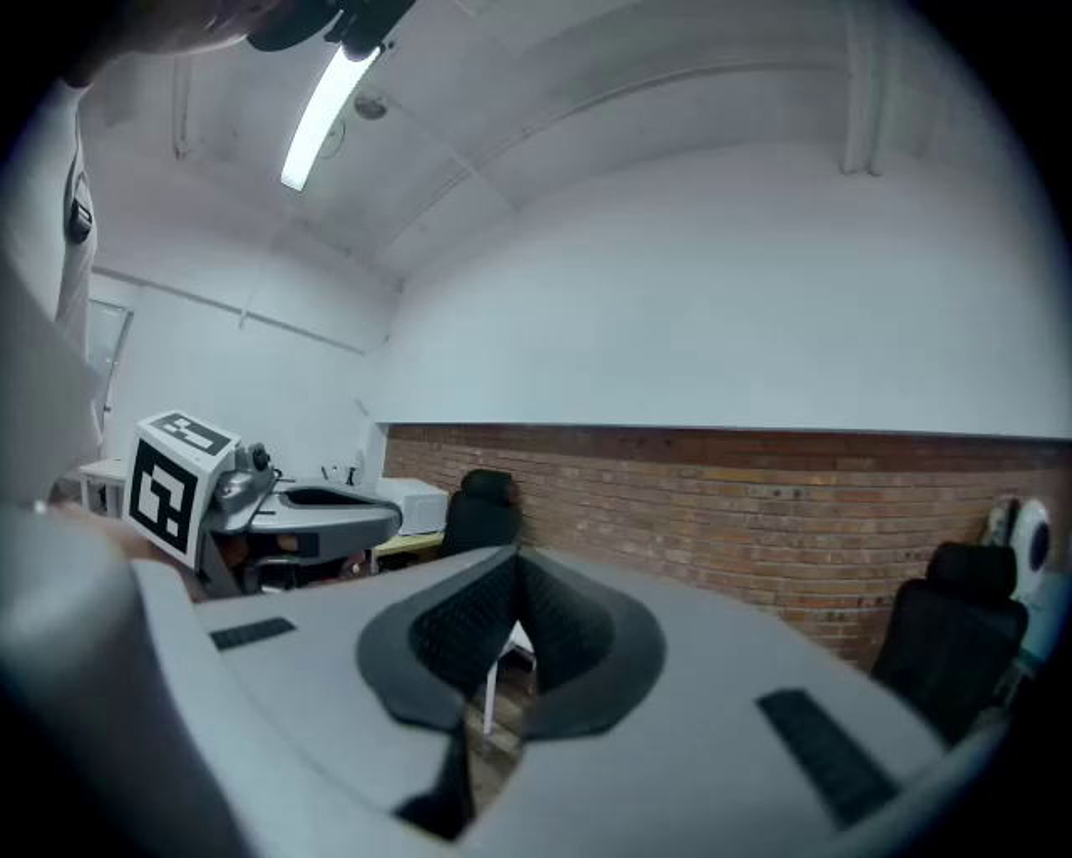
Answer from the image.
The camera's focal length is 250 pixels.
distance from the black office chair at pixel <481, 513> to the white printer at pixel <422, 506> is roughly 33.3 cm
